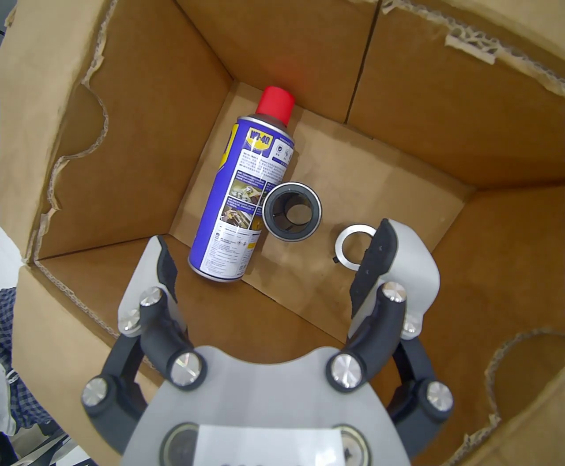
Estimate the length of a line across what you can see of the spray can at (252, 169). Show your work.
Actual size ≈ 19.5 cm
Opposite edges: (213, 280), (281, 88)
Apparent size = √((281 - 213)² + (280 - 88)²) = 204 px
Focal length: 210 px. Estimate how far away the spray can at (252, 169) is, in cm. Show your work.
Distance = focal length × actual size / apparent size = 210 × 19.5 / 204 = 20.1 cm
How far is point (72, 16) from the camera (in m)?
0.114
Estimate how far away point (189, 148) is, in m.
0.241
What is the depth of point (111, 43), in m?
0.124
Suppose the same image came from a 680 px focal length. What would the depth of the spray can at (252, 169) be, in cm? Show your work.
Distance = focal length × actual size / apparent size = 680 × 19.5 / 204 = 65.0 cm
